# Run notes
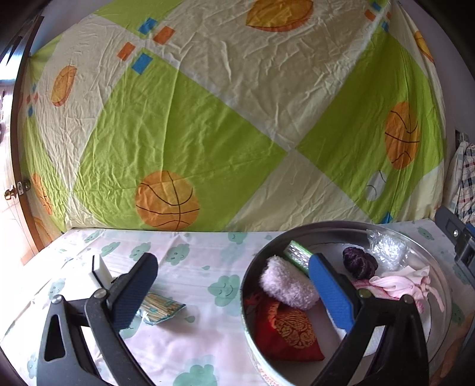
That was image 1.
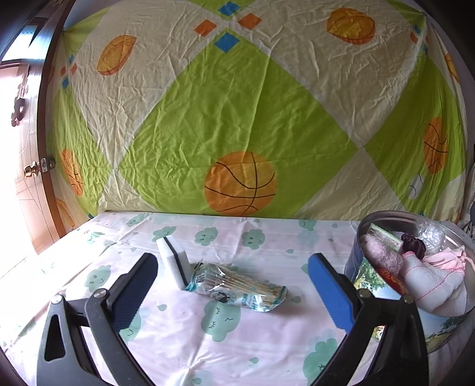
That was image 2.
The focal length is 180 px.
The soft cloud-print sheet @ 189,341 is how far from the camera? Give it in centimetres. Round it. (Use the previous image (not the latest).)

16cm

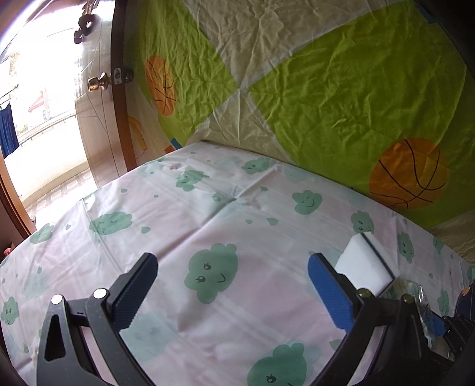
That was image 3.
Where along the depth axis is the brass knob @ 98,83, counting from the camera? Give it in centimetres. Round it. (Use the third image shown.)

36cm

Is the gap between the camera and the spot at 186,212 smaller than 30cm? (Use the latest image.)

yes

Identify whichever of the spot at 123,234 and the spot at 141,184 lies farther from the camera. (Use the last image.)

the spot at 141,184

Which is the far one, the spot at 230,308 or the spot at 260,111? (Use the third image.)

the spot at 260,111

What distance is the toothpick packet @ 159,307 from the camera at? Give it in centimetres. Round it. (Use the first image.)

19cm

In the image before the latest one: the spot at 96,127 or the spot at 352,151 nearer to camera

the spot at 352,151

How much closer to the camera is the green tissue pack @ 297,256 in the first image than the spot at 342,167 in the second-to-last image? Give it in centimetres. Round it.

10cm

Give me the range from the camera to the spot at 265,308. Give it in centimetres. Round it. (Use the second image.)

16cm

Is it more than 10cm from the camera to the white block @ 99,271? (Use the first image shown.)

yes

